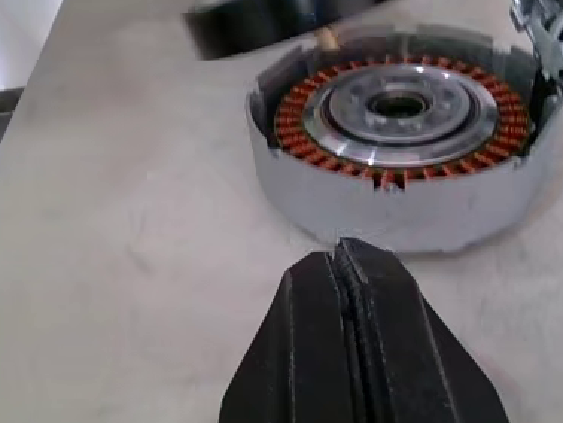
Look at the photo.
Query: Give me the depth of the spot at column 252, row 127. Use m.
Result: Close to 0.172 meters.
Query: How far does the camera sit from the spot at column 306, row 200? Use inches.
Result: Roughly 6.7 inches from the viewpoint.
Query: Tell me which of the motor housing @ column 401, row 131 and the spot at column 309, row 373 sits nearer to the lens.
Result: The spot at column 309, row 373 sits closer.
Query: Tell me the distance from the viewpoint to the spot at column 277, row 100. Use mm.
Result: It's about 198 millimeters away.
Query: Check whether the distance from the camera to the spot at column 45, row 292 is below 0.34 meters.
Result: Yes
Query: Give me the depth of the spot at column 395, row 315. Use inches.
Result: It's 2.8 inches away.
